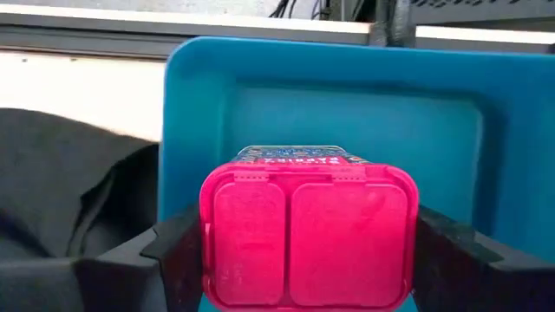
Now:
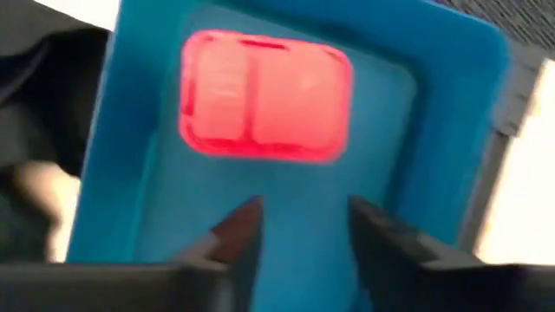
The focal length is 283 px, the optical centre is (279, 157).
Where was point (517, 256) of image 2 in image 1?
out of view
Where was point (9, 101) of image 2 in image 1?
[91, 227]
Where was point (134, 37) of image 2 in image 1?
[182, 157]
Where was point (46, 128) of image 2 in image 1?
[124, 240]
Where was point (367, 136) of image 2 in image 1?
[439, 186]
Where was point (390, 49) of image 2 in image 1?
[450, 89]
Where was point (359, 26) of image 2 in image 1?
[408, 79]
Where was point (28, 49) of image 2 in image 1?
[100, 182]
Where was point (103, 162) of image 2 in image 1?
hidden
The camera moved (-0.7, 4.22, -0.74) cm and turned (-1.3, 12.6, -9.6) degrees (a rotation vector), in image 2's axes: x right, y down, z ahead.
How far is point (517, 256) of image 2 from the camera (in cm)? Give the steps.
Same point in image 1: out of view, so can't triangulate
Estimated depth ≈ 23.4 cm
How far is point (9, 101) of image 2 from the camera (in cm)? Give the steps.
Same point in image 1: (91, 227)
Lens distortion: small
Without the rotation = (91, 227) rotated by (1.3, -12.6, 9.6) degrees = (-26, 189)
Parallax in y = 189 - 101 = 88 px
Pixels from centre = 189 - 157 = 32 px
Depth = (focal length * move down - pixels from centre * move ahead) / parallax = (283 * 4.22 - 32 * (-0.74)) / 88 = (1194.26 - (-23.68)) / 88 = 1217.94 / 88 = 13.8 cm
